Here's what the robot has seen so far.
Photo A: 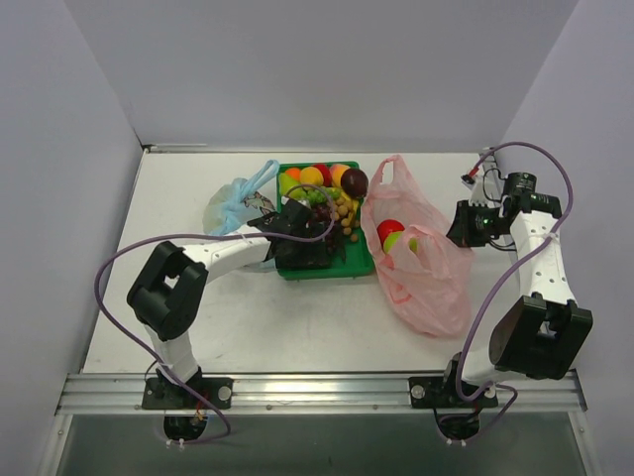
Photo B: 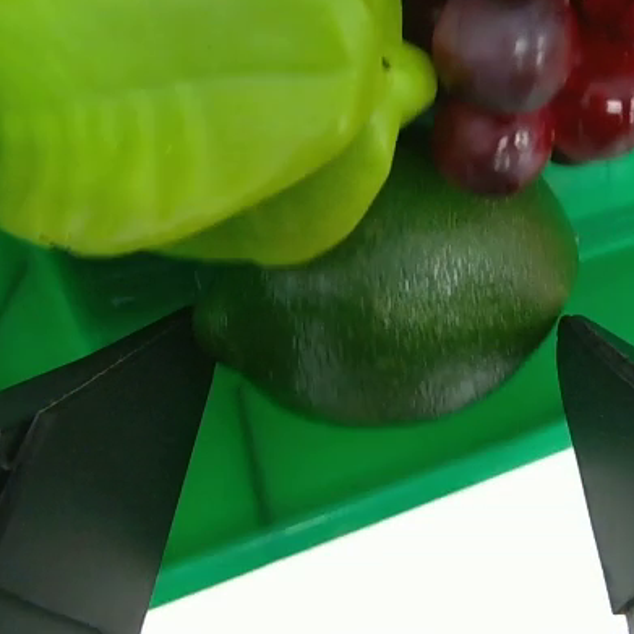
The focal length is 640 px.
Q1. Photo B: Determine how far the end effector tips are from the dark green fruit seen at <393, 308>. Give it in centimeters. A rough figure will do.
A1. 4

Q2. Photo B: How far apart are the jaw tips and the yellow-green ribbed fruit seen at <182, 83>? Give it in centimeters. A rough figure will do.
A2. 8

